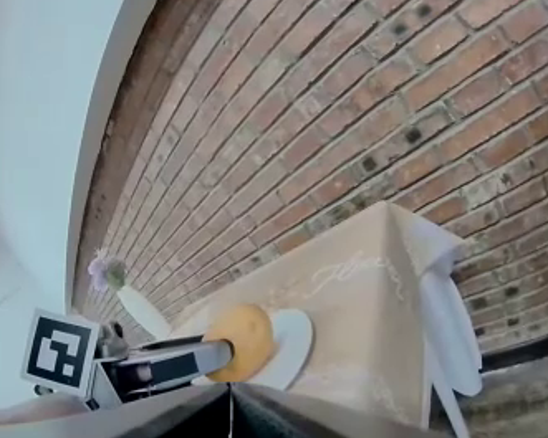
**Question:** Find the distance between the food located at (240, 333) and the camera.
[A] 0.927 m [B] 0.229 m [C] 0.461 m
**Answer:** B

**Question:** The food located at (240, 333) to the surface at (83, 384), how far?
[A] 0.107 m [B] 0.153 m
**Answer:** B

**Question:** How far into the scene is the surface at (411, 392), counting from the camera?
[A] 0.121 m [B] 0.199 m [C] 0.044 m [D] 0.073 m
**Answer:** B

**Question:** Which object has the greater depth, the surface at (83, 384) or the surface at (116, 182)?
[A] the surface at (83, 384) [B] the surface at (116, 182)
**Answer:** B

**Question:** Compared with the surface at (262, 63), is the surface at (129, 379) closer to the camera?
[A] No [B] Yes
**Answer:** B

